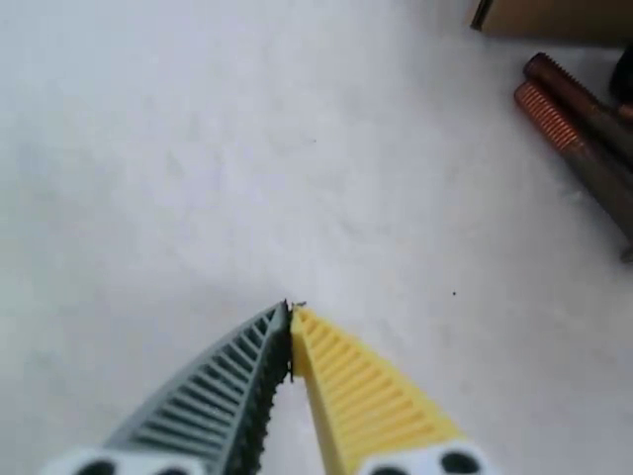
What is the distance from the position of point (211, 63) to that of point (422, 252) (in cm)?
10.9

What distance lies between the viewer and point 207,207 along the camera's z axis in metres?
0.164

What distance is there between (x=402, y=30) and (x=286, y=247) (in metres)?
0.093

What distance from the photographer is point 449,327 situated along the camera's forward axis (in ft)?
0.488

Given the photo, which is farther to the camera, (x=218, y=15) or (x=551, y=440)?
(x=218, y=15)

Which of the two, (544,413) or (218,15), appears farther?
(218,15)

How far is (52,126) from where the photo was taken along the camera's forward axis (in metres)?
0.177

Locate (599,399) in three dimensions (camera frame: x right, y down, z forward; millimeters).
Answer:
(89, 50, 141)

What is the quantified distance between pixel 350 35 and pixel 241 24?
0.043 meters

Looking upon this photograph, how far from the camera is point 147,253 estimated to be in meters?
0.164

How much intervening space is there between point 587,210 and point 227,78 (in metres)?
0.138

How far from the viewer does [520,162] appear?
6.15 inches

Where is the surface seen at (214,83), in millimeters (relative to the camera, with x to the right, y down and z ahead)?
(-40, -60, 173)

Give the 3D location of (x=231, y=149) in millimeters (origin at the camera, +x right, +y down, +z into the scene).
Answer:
(-32, -34, 167)

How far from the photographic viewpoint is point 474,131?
0.160 meters

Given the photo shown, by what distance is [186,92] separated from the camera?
0.174 m

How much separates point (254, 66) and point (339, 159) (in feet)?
0.166

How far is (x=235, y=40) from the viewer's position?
0.577ft

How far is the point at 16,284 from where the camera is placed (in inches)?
6.58

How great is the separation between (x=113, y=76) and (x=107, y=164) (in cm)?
3.7
